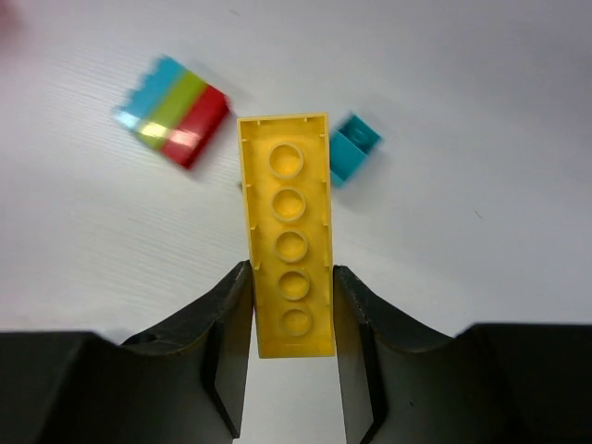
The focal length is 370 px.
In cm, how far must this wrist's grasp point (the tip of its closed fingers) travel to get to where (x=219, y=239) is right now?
15.7

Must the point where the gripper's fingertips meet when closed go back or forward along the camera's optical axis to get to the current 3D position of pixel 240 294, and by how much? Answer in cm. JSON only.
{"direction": "back", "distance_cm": 3.7}

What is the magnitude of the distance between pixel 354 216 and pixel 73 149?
23.6cm

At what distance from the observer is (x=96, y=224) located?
289 mm

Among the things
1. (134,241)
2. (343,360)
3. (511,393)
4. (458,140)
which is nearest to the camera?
(511,393)

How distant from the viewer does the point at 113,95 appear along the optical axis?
298 millimetres

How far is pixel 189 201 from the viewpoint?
0.295 m

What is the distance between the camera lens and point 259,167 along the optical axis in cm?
13.0

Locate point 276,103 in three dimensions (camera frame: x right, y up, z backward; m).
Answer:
(-0.014, 0.098, -0.305)

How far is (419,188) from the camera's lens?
1.008 ft

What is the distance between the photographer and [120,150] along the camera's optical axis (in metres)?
0.295

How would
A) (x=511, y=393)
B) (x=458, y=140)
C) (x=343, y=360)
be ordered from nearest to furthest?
1. (x=511, y=393)
2. (x=343, y=360)
3. (x=458, y=140)

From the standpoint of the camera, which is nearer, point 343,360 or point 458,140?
point 343,360

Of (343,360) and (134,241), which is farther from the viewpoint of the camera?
(134,241)

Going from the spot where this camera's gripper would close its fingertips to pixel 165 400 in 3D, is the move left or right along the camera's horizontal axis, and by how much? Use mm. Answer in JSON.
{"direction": "left", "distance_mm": 19}

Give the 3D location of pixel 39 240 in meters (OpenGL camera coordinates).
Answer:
(-0.201, -0.015, -0.286)

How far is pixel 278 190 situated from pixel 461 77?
0.876 feet

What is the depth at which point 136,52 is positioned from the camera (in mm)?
301

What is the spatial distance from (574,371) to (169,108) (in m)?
0.280

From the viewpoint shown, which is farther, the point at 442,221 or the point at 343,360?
the point at 442,221

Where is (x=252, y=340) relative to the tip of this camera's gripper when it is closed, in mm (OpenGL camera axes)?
(-32, -74, -139)

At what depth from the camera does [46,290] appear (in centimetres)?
28.3

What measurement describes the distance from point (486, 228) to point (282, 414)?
0.228 metres

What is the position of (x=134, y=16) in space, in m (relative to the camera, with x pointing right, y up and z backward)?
(-0.133, 0.172, -0.304)

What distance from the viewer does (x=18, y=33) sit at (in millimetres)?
297

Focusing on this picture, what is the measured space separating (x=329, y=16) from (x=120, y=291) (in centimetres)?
28.9

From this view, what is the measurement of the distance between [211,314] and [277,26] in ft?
0.950
